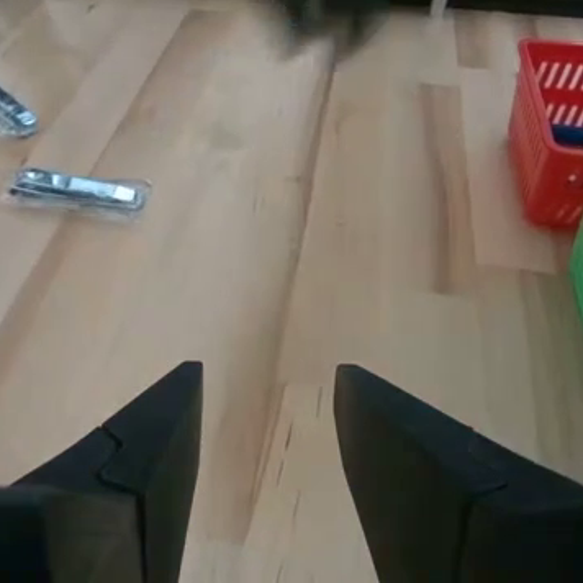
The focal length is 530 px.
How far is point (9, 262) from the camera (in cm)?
28.7
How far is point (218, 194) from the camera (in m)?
0.318
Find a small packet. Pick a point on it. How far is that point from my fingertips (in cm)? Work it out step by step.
Where the fingertips would meet: pixel (279, 382), depth ≈ 10.9 cm
Small packet: pixel (110, 198), depth ≈ 31.0 cm
Ahead = object depth - fingertip depth = 31.0 - 10.9 = 20.1 cm
Right of the fingertips ≈ -7.9 cm
Down from the fingertips ≈ -7.3 cm
Straight-line distance = √(ahead² + right² + down²) = √(20.1² + (-7.9)² + (-7.3)²) = 22.8 cm
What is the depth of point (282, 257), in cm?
28.5
